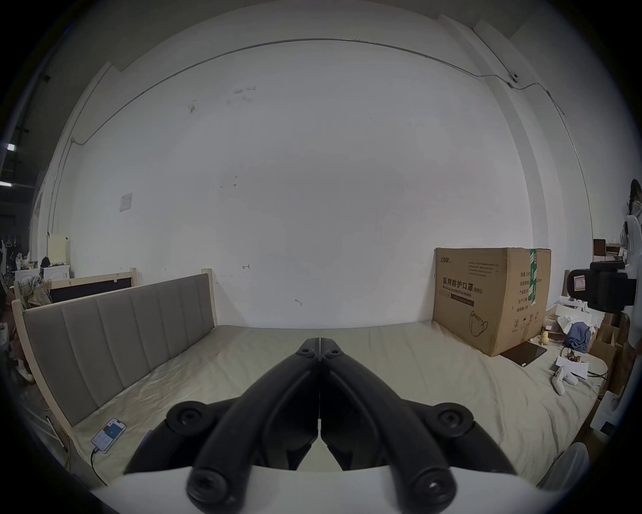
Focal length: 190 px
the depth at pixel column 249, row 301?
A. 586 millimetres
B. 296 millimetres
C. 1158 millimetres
C. 1158 millimetres
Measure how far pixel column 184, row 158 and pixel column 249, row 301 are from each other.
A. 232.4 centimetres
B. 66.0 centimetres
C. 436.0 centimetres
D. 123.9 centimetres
D. 123.9 centimetres
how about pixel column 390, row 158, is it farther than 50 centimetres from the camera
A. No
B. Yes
B. Yes
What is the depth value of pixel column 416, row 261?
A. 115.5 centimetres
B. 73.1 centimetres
A. 115.5 centimetres
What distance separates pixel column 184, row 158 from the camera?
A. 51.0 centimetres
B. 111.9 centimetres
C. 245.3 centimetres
B. 111.9 centimetres
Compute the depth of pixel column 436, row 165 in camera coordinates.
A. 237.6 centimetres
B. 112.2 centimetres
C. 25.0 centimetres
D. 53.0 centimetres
B. 112.2 centimetres
